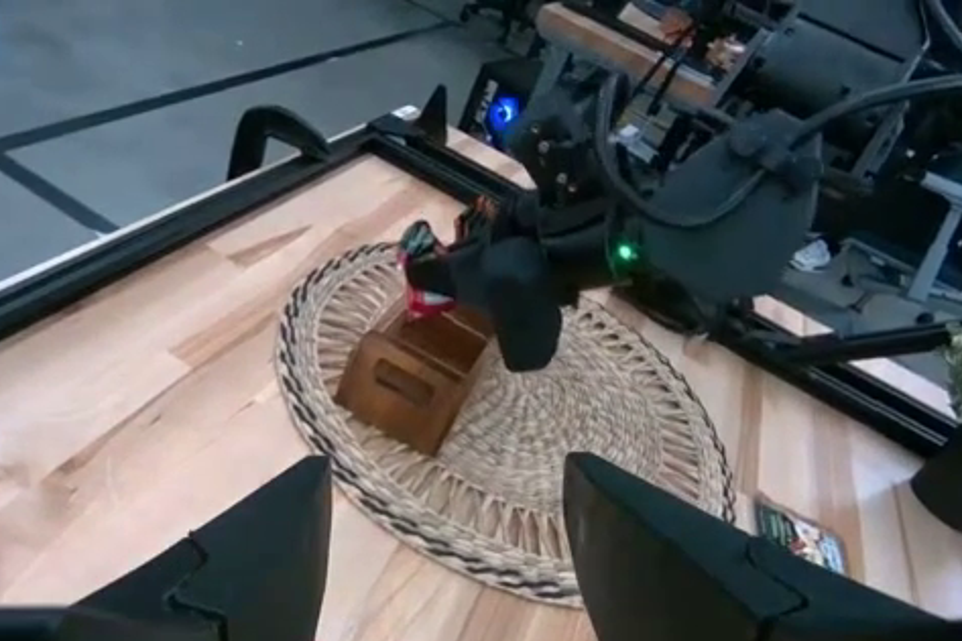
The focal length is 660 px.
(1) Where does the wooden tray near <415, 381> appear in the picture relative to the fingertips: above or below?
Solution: Above.
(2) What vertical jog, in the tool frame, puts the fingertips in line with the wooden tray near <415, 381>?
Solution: 9.7 cm down.
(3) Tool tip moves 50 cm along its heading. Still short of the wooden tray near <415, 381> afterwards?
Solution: No.
